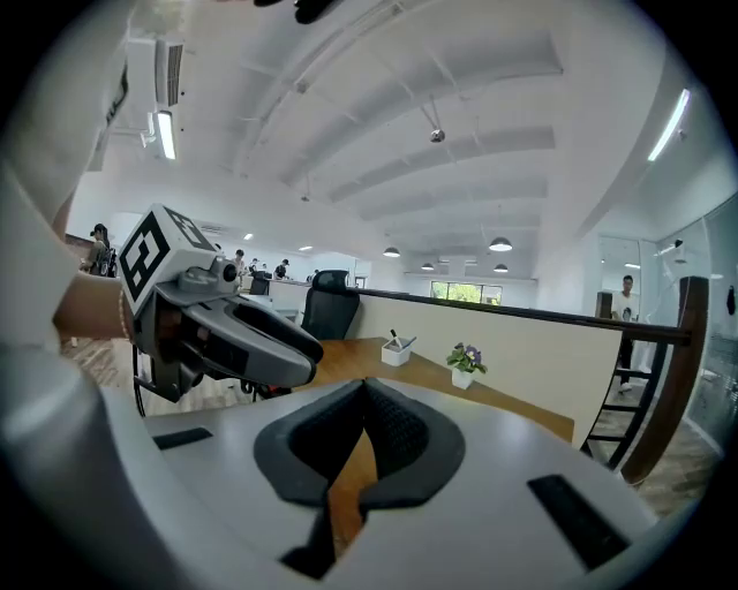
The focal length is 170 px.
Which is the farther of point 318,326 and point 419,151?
point 419,151

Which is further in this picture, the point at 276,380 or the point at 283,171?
the point at 283,171

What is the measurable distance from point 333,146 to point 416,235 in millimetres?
4213

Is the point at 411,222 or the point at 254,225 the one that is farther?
the point at 411,222

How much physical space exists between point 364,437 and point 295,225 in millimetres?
5407

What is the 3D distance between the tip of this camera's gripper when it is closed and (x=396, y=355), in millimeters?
620

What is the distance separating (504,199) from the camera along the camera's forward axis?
130.23 inches

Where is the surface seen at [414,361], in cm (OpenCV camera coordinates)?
(21.4, 32.2, 74.4)

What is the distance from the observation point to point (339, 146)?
2.719m

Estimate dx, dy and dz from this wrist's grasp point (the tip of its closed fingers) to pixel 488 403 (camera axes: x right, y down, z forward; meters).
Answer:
(0.369, 0.288, 0.299)

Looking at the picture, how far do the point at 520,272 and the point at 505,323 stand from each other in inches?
253.19

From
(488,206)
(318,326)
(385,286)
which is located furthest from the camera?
(385,286)

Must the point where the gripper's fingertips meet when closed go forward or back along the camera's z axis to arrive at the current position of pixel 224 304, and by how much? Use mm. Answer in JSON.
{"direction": "forward", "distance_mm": 19}

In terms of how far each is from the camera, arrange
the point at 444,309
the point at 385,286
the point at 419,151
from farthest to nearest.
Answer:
the point at 385,286 > the point at 419,151 > the point at 444,309

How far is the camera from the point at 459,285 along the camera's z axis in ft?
18.687

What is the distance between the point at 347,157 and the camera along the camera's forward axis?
3149 mm

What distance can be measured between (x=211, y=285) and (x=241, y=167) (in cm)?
480.3

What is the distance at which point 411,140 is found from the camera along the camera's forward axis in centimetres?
252.0

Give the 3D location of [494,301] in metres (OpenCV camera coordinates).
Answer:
(4.404, 0.380, 5.279)

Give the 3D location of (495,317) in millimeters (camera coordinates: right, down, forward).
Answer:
(595, 126, 700)

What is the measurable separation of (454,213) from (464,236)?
1.387 m

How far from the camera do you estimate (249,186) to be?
11.487 feet

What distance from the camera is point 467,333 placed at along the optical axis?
77.4 centimetres

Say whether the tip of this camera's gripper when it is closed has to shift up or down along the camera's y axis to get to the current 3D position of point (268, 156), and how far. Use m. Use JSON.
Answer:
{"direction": "up", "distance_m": 2.892}

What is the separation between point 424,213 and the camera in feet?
15.864

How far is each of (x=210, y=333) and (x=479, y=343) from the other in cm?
93.3

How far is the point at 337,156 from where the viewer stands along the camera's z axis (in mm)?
3079
